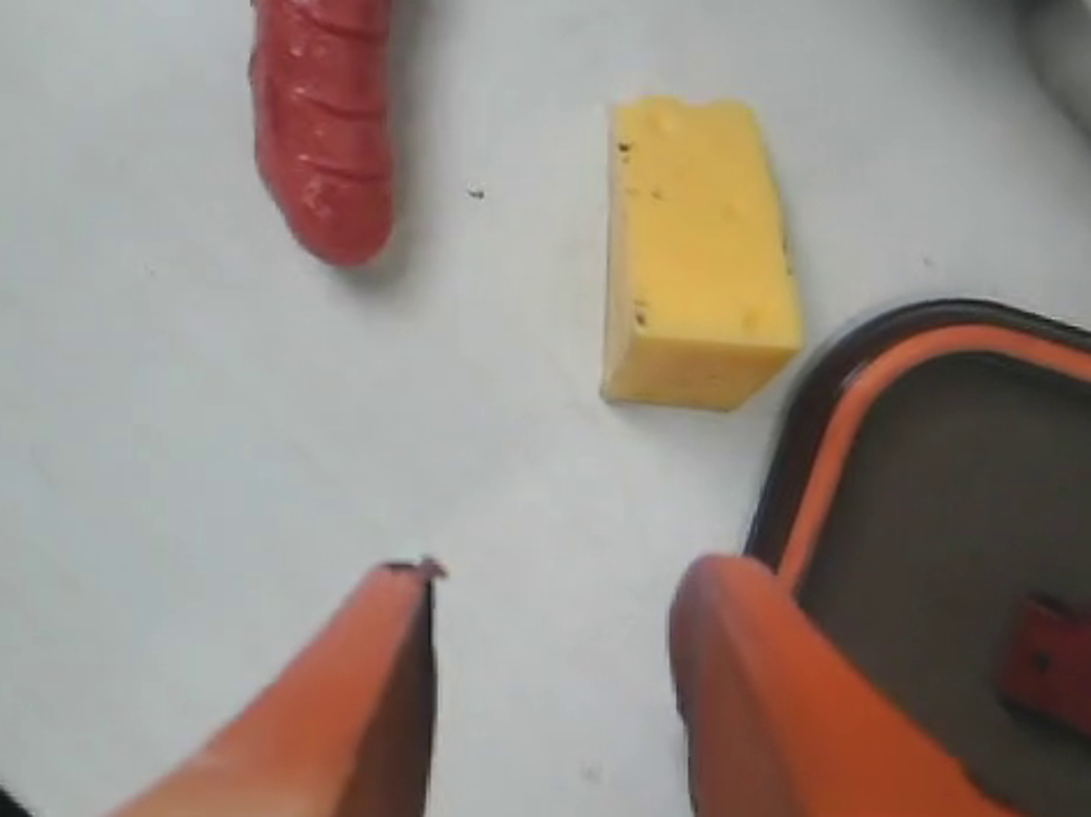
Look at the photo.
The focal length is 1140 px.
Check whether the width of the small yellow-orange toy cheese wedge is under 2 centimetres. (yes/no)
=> no
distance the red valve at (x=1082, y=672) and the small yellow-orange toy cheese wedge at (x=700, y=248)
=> 14.2 centimetres
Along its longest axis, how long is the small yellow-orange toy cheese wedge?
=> 6.9 centimetres
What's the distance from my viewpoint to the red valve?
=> 27.4 centimetres
